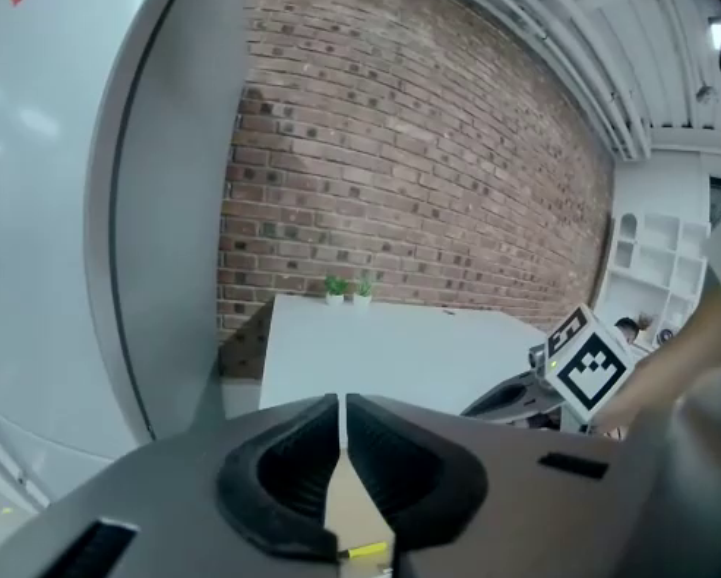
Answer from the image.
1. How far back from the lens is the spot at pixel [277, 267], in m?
Close to 0.725 m.
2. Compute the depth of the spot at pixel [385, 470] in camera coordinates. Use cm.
The spot at pixel [385, 470] sits about 7.7 cm away.
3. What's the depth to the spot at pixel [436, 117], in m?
It's roughly 0.754 m from the lens.
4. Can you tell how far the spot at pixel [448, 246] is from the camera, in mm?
944 mm or so.
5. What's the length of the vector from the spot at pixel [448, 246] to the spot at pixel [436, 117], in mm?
Around 541 mm.
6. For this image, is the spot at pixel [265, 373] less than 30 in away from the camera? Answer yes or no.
yes
